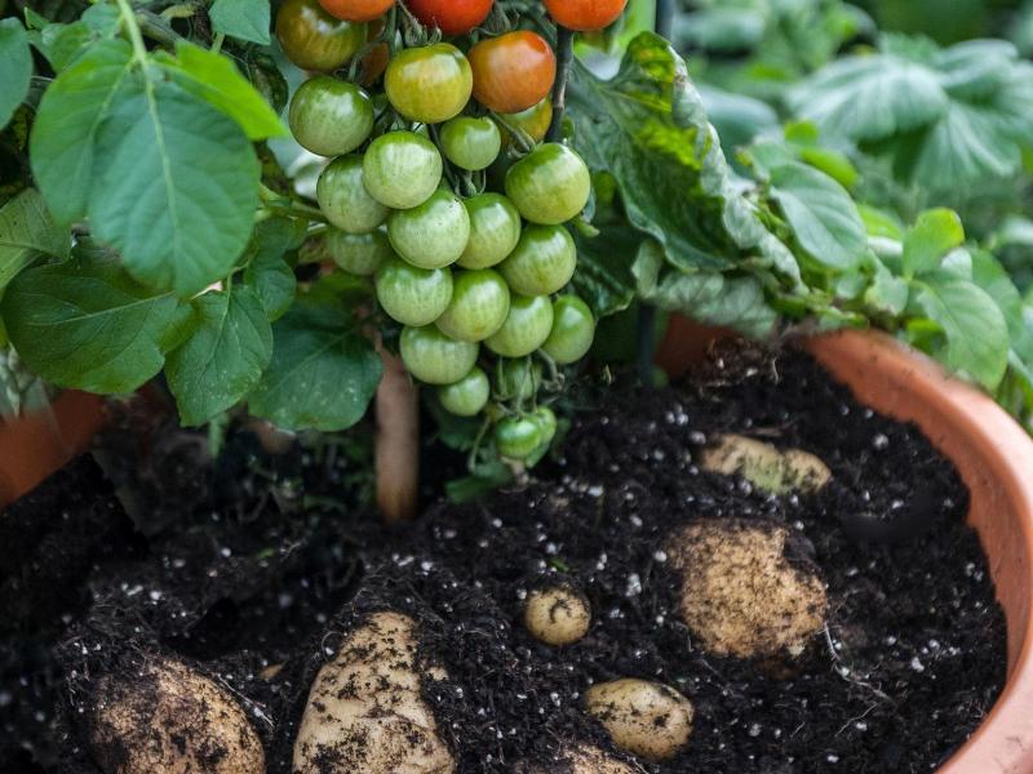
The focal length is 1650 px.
The green leaf near (x=174, y=187) lies at a distance from the green tomato near (x=429, y=83) of about 11 cm.
The dirt-covered potato near (x=745, y=588) lies at a distance from the ripening tomato near (x=513, y=71) of about 22 cm.
Between the green leaf near (x=174, y=187) and the dirt-covered potato near (x=745, y=588), the one lying at greater depth is the dirt-covered potato.
The width across the green leaf near (x=174, y=187) works out to 5 cm.
In reality, the green tomato near (x=429, y=83) is 3 cm wide.
To grasp the dirt-covered potato near (x=745, y=588), the gripper must open about 7 cm.
The width of the ripening tomato near (x=513, y=71) is 3 cm.
